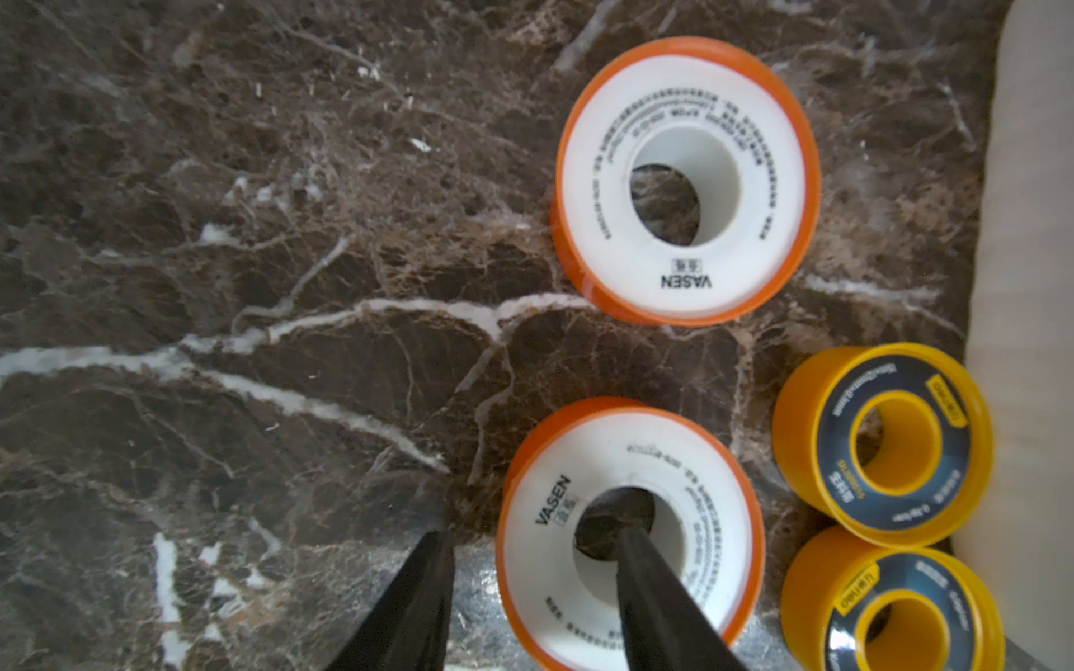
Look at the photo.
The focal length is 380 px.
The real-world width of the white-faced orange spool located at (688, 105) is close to 0.072 m.
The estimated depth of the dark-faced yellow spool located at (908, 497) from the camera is 0.111 m.
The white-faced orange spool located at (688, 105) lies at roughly 0.102 m from the camera.
